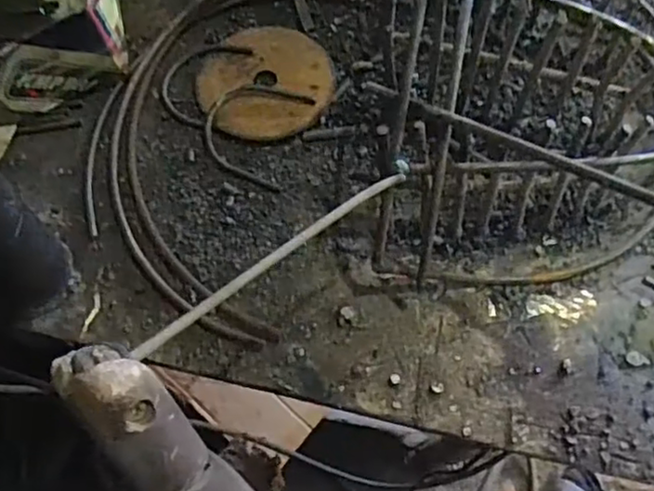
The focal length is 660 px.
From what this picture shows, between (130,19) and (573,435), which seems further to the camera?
(130,19)

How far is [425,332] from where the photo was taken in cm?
37.0

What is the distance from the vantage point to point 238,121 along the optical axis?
414mm

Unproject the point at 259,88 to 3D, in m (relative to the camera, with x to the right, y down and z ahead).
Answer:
(-0.043, -0.101, 0.423)

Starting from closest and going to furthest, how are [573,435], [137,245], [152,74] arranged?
[573,435] → [137,245] → [152,74]

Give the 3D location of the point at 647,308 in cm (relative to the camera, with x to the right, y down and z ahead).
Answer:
(18.3, 3.6, 37.5)

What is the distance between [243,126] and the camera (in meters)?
0.413

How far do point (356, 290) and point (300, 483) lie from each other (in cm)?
77.5

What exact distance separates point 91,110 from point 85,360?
254 mm

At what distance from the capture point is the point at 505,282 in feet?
1.247

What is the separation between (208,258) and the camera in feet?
1.267

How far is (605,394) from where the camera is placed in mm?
356

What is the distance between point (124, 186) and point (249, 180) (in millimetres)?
77

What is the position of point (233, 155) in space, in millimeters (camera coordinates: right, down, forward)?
(-58, -56, 412)

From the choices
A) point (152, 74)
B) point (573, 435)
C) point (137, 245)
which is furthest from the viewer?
point (152, 74)

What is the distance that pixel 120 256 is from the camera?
0.387m

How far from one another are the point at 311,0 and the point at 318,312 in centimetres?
22.1

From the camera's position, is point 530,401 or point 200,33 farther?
point 200,33

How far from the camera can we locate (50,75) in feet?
1.305

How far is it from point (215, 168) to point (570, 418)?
9.82 inches

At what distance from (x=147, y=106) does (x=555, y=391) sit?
300 mm

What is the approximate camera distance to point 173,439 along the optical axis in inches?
8.12

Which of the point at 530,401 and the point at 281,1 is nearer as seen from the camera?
the point at 530,401
